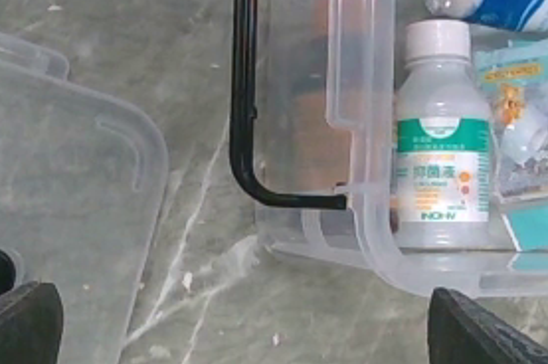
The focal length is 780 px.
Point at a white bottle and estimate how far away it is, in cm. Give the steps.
Pixel: (440, 105)
Edge pixels: (442, 20), (442, 250)
Span in pixels = 250 - 20 = 230 px
Actual span: about 10.0 cm
Distance from the camera = focal length * actual span / span in pixels = 780 * 10.0 / 230 = 33.9 cm
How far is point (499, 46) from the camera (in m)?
0.380
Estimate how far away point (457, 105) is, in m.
0.329
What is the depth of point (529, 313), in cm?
39.3
